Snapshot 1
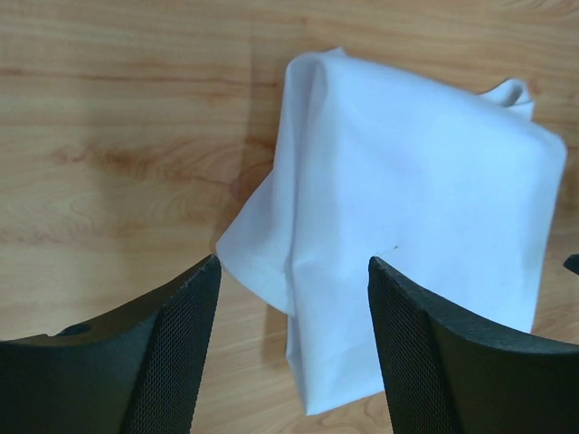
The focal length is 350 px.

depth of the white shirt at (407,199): 23 cm
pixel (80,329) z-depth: 8 cm
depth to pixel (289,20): 21 cm
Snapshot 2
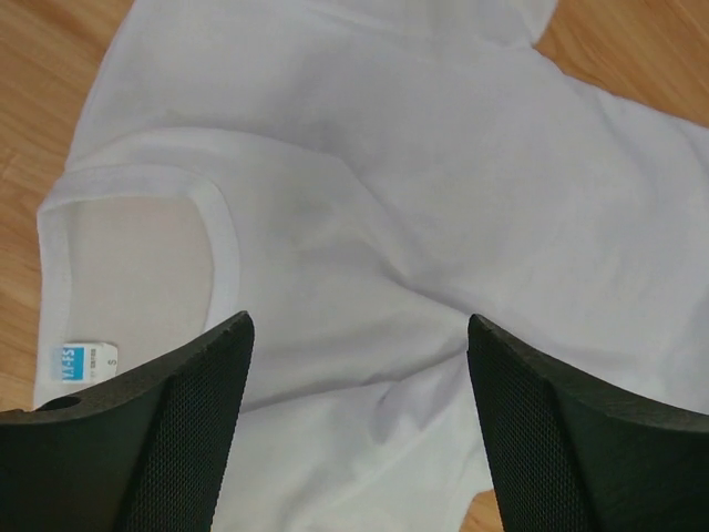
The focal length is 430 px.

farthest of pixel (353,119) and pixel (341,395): pixel (341,395)
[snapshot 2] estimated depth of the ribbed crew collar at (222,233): 23 cm
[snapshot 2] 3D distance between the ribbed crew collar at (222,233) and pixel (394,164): 10 cm
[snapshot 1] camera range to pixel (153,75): 18 cm
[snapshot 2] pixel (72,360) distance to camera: 23 cm
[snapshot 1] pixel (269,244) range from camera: 20 cm
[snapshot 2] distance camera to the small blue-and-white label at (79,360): 23 cm
